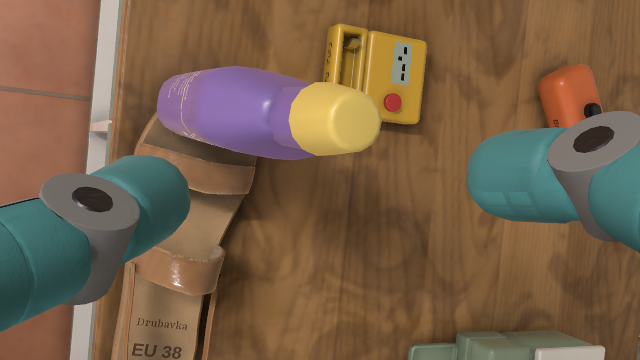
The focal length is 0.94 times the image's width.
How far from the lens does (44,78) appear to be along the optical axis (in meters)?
1.232

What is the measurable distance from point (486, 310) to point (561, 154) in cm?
52.7

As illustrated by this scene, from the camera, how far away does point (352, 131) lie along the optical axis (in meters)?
0.239

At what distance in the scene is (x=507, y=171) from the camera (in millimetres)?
137

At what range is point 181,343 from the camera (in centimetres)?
47.3

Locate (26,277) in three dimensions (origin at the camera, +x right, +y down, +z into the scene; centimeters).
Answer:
(-4.9, 1.6, 10.2)

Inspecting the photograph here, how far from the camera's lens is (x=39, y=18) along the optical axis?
4.003 feet

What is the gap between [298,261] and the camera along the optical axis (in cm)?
53.0

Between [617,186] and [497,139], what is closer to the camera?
[617,186]

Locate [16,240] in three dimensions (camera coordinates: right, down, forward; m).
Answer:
(-0.052, 0.010, 0.103)

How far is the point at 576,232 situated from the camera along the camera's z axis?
664mm

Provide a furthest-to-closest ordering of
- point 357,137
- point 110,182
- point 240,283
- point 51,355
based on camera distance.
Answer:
1. point 51,355
2. point 240,283
3. point 357,137
4. point 110,182

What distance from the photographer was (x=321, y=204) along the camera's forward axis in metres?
0.535

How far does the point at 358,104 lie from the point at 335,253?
0.320m

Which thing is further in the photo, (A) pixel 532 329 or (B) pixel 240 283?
(A) pixel 532 329

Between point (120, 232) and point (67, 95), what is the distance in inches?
49.05

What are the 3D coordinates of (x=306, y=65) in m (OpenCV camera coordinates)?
(-0.012, -0.098, 0.520)

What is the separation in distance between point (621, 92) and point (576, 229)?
0.162 m

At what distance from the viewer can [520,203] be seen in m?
0.137

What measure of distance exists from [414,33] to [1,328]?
0.506 metres

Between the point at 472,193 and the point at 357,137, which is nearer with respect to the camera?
the point at 472,193

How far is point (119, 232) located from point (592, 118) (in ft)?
0.332

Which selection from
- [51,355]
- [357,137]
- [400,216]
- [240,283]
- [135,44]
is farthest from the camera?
[51,355]
